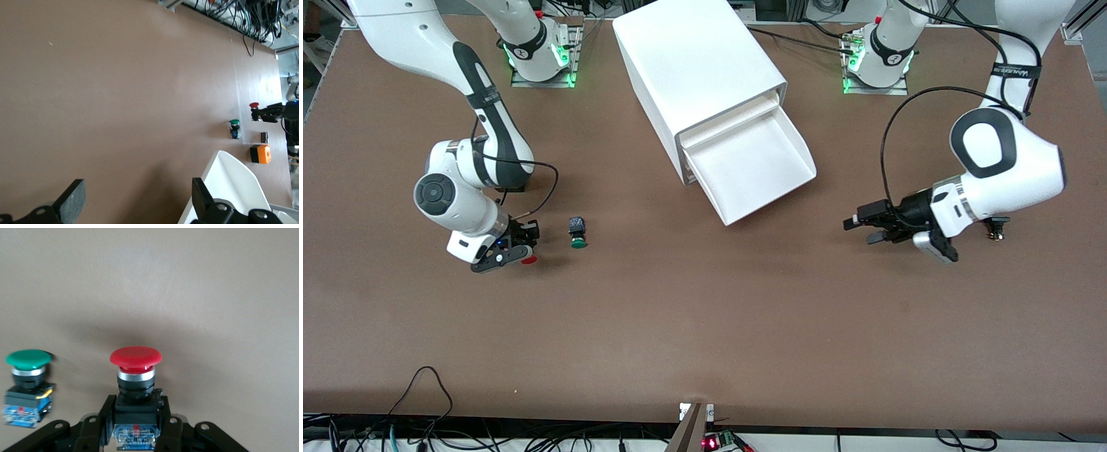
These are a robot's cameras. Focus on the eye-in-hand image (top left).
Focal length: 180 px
1. For the orange box seen at column 260, row 154 and the spot at pixel column 49, row 147, how much farther from the camera is the first? Measure in metres. Round it. Answer in a sentence.
Depth difference is 0.52 m.
2. For the spot at pixel column 187, row 149 and the spot at pixel column 97, row 89, how much farther from the camera is the first? Measure in metres. Round it. Answer in a sentence.
Depth difference is 0.18 m.
3. For the spot at pixel column 202, row 86 and the spot at pixel column 51, row 64, how much farther from the camera is the first? Measure in metres. Round it. Answer in a sentence.
Depth difference is 0.31 m.
4. For the spot at pixel column 250, row 15 and the spot at pixel column 97, row 163, how much farther from the camera is the first? Measure in metres. Round it. Answer in a sentence.
Depth difference is 0.53 m.
